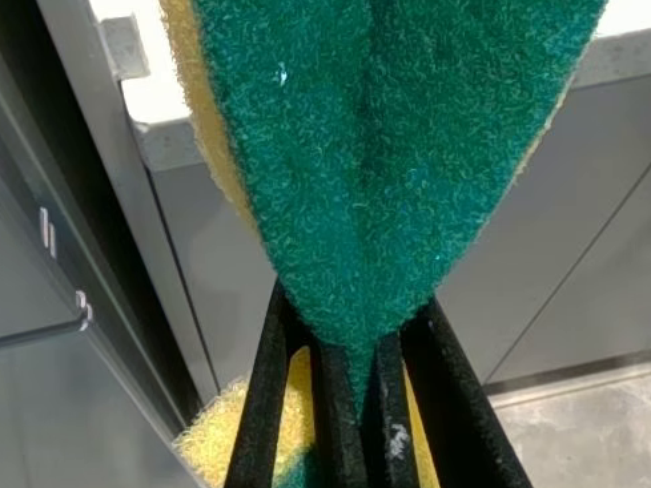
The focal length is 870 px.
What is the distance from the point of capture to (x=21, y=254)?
0.315 m

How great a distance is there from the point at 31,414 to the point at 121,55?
247 millimetres

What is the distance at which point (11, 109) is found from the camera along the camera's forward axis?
297 mm

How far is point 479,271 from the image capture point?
676 mm

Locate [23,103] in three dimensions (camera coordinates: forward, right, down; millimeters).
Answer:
(317, -112, -52)

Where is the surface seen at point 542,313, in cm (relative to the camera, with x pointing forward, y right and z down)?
(83.5, 20.5, 6.7)

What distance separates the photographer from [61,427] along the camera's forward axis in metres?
0.532

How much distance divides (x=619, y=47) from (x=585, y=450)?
2.924 feet

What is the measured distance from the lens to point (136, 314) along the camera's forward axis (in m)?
0.518

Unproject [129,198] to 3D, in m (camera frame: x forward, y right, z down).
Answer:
(0.429, -0.098, -0.022)

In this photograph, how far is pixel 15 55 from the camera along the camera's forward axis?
0.312m

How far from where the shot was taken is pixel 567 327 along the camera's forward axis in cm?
89.9

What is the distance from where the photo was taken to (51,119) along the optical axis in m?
0.366

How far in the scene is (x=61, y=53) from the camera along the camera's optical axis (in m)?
0.335
